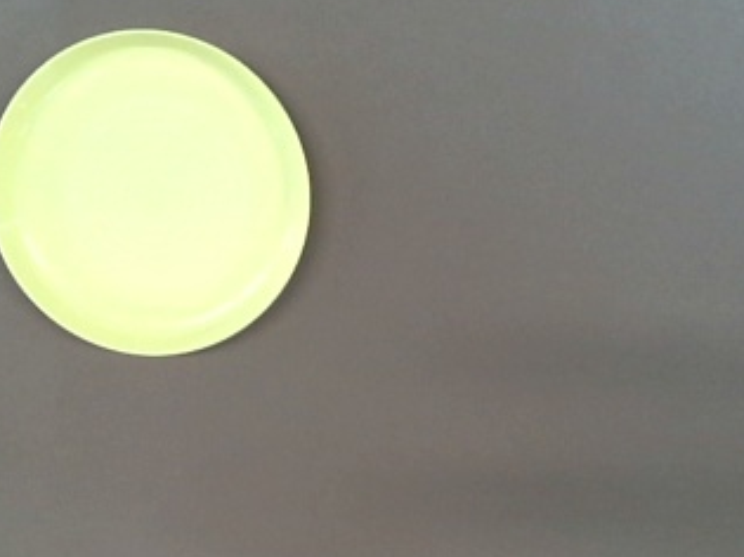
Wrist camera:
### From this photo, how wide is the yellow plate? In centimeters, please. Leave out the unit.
18.4

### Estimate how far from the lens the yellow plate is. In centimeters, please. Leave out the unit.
53.1

